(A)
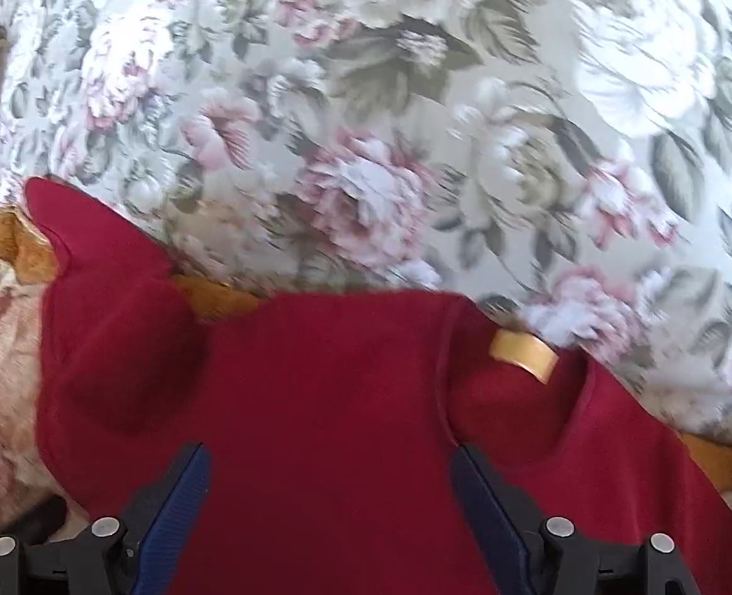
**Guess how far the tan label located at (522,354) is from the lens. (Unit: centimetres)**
Roughly 20.2 cm.

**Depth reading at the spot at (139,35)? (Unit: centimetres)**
Roughly 21.5 cm.

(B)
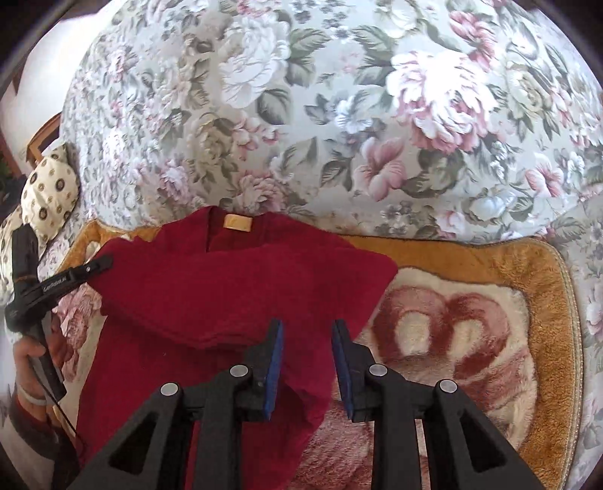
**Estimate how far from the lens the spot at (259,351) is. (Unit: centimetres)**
Roughly 9.0 cm.

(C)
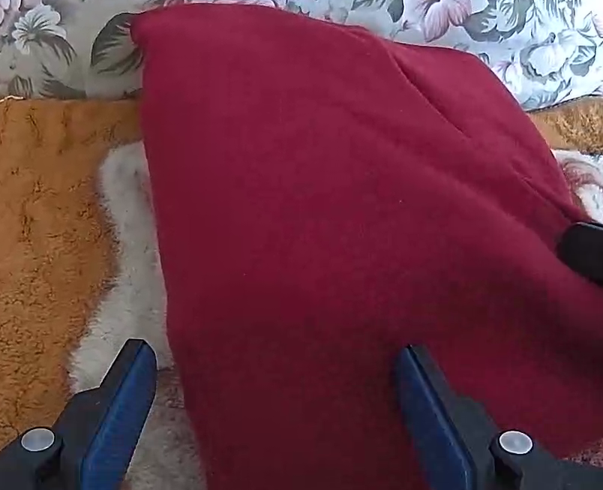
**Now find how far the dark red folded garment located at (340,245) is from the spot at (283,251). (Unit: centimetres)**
Roughly 1.7 cm.

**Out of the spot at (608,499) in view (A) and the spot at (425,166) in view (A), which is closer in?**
The spot at (608,499) in view (A).

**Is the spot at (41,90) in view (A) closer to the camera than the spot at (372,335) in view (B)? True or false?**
False.

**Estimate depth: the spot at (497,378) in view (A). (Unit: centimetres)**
Roughly 19.6 cm.

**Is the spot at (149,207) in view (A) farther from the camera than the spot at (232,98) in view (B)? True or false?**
True.

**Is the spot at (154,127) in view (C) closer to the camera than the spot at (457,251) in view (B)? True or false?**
True.

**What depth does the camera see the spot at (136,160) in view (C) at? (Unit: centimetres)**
Roughly 21.7 cm.

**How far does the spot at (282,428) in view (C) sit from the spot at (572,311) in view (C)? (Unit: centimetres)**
Roughly 9.7 cm.

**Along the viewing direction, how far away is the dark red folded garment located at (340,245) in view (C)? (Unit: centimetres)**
Roughly 13.9 cm.

